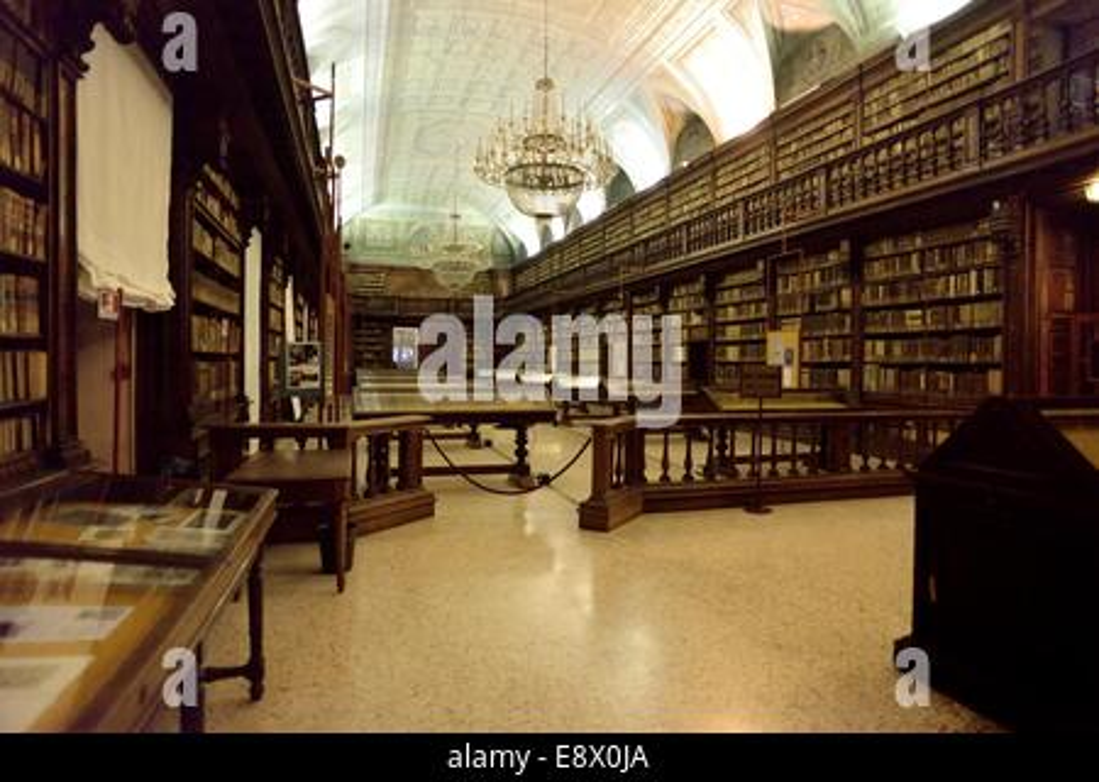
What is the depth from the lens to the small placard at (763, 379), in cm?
543.4
